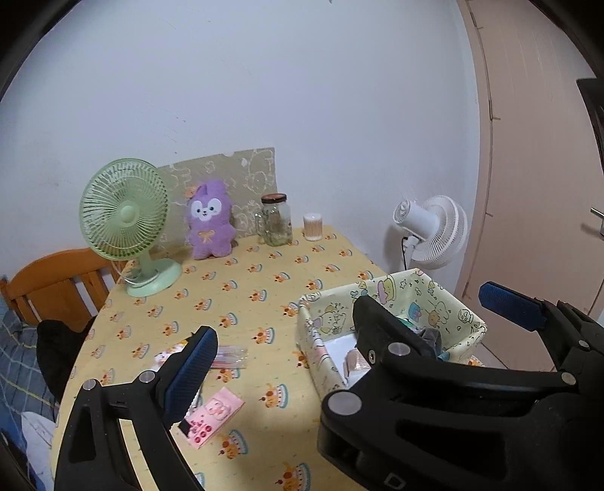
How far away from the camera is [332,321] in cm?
31.1

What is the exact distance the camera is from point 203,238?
0.591 meters

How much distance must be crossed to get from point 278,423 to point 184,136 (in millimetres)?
719

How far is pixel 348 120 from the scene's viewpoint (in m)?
0.667

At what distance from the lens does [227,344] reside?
34.5 cm

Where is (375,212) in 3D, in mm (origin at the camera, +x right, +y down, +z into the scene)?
(274, -201, 861)

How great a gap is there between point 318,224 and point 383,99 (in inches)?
21.40

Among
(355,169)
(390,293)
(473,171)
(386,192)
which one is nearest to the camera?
(390,293)

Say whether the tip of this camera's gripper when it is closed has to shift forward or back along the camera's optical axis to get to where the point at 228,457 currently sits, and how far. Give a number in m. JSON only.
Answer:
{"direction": "forward", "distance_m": 0.053}

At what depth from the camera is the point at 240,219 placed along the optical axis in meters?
0.716

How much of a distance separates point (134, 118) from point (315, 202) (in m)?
0.669

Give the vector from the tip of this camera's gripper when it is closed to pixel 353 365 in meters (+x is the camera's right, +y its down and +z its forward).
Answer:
(0.062, 0.094, 0.142)

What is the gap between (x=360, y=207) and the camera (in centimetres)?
83.1

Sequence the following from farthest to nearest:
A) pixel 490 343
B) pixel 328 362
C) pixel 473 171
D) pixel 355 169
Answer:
pixel 490 343
pixel 473 171
pixel 355 169
pixel 328 362

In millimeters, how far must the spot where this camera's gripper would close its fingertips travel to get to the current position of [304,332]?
142

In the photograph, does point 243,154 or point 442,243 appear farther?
point 442,243

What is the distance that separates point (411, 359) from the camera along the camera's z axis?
0.192 ft

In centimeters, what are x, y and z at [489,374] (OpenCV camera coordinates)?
(5.3, 3.1, 4.5)

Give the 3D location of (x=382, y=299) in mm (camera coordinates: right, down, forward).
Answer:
(112, 52, 324)

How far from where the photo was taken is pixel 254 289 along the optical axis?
0.480 metres

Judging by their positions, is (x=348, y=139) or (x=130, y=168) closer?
(x=130, y=168)

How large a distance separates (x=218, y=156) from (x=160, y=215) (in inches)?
11.09

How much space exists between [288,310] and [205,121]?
57.8 cm

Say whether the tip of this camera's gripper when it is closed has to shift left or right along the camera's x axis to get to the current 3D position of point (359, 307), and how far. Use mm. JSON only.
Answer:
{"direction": "right", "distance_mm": 25}

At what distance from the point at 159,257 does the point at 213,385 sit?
1.696ft

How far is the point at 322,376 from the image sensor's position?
0.685 ft
